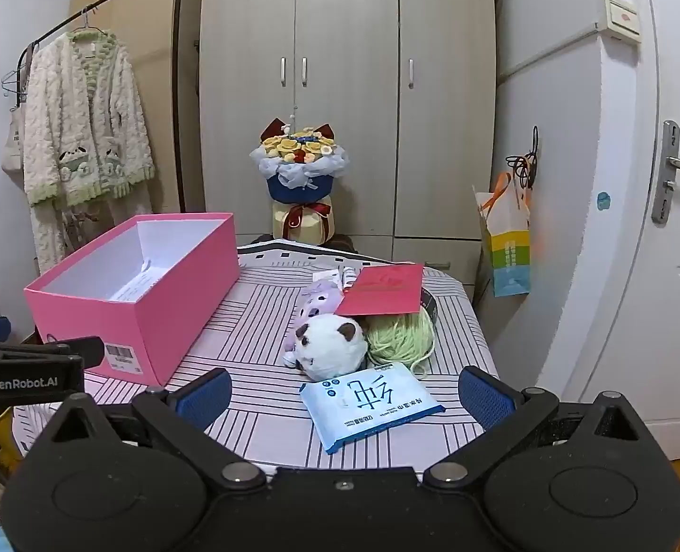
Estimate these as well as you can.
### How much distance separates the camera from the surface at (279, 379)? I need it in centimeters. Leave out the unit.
37.6

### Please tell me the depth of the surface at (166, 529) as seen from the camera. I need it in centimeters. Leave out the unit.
3.7

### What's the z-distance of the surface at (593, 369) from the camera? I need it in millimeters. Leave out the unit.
682

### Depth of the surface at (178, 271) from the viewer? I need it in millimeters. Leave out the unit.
380

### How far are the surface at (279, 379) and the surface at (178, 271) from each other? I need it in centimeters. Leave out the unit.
17.1

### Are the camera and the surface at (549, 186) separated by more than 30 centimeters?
Yes.

